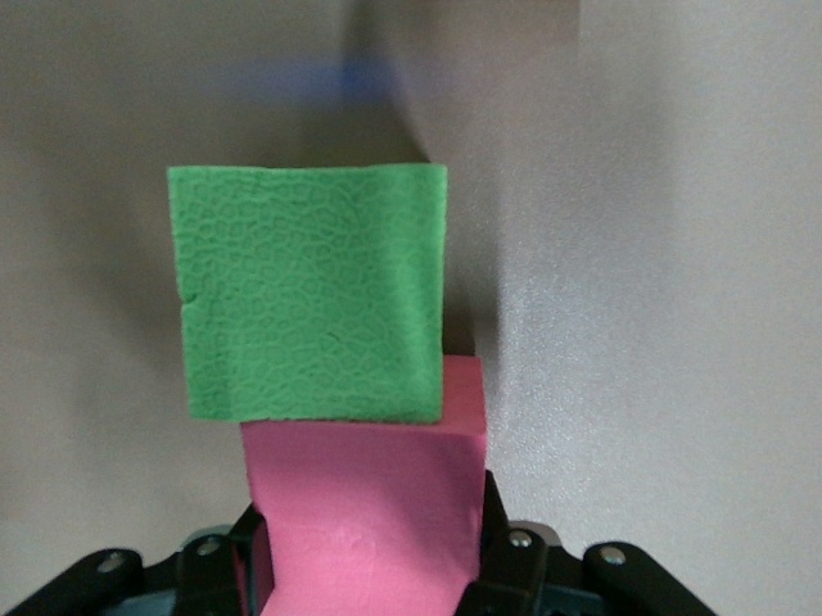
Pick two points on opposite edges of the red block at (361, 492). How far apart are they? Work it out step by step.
Physical size ≈ 5.6 cm
Endpoints: (253, 502), (484, 482)
Size in pixels = √((484 - 253)² + (502 - 482)²) = 232 px
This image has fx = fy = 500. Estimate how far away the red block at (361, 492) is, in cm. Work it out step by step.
Depth = focal length × physical size / size in pixels = 500 × 5.6 / 232 = 12.1 cm
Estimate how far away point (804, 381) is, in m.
0.176
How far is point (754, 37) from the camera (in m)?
0.152
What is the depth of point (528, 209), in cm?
16.5
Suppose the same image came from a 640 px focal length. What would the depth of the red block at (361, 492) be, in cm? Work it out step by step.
Depth = focal length × physical size / size in pixels = 640 × 5.6 / 232 = 15.4 cm
